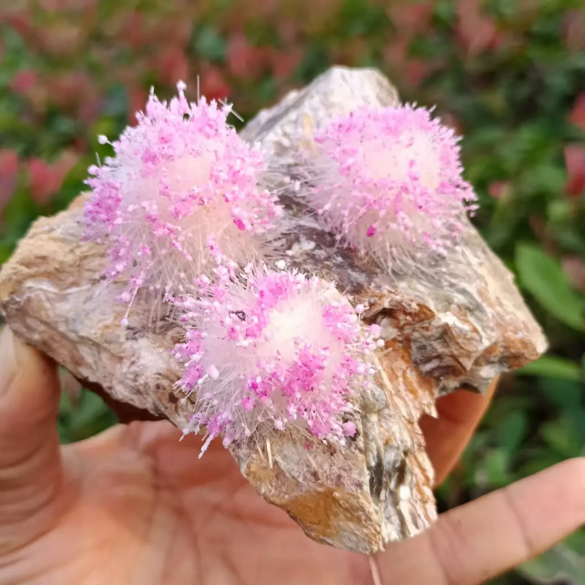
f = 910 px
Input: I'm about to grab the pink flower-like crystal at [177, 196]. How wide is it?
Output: The true width of the pink flower-like crystal at [177, 196] is 3.9 cm.
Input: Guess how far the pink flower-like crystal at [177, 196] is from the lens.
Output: As far as I can tell, the pink flower-like crystal at [177, 196] is 15.8 cm from the camera.
